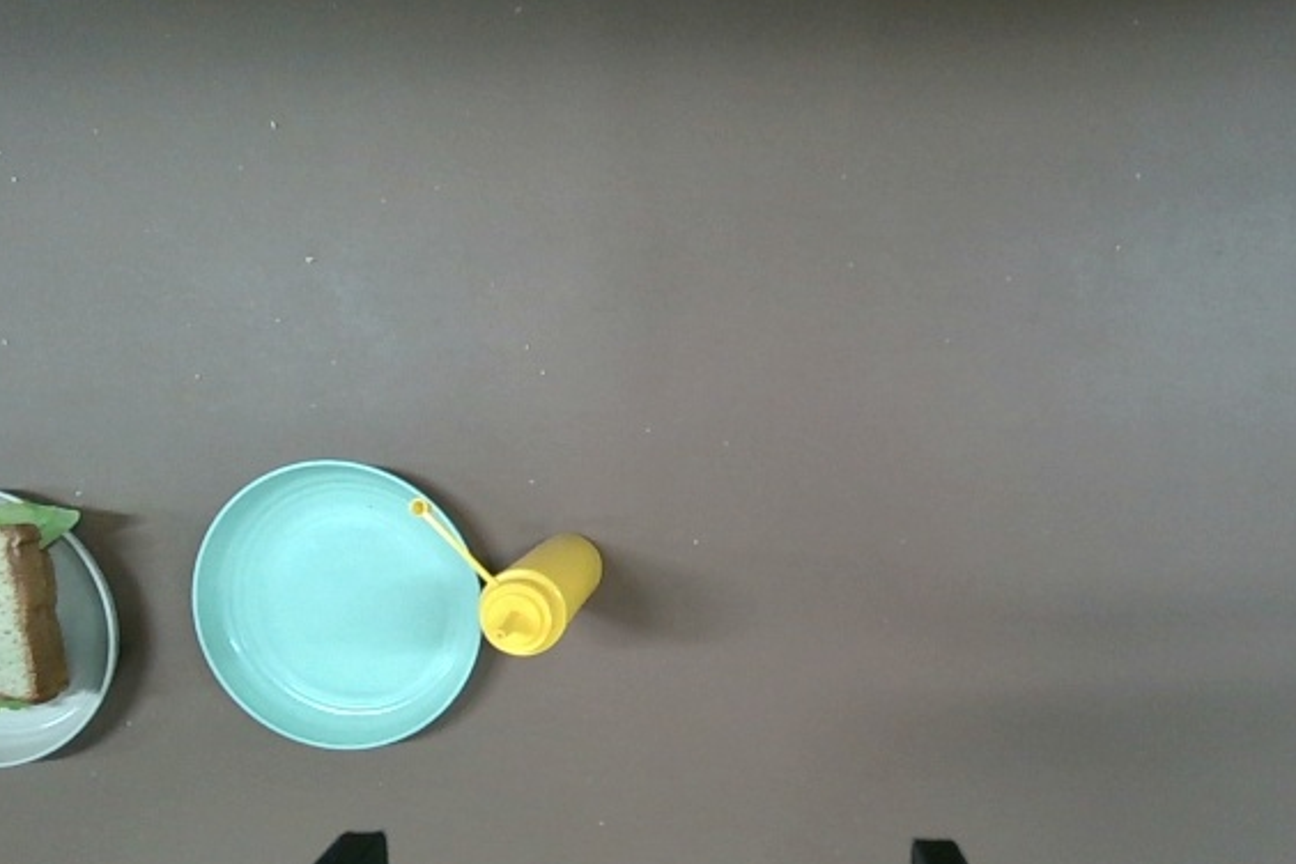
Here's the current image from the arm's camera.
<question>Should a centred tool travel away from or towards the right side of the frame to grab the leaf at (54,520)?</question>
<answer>away from</answer>
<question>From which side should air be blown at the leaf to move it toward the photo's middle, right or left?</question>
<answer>left</answer>
